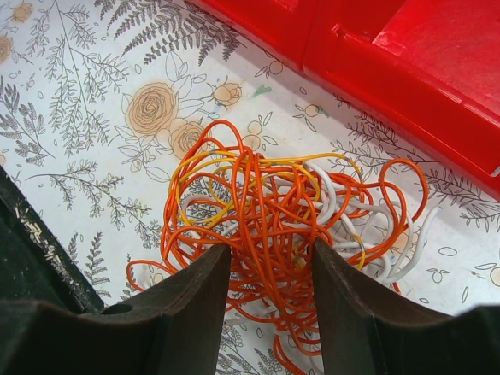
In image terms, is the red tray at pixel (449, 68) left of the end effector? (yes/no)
No.
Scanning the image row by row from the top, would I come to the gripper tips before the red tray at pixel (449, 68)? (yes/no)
No.
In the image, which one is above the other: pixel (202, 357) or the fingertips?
In the image, the fingertips are above pixel (202, 357).
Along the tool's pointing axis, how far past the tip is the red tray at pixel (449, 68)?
Close to 9.4 cm.
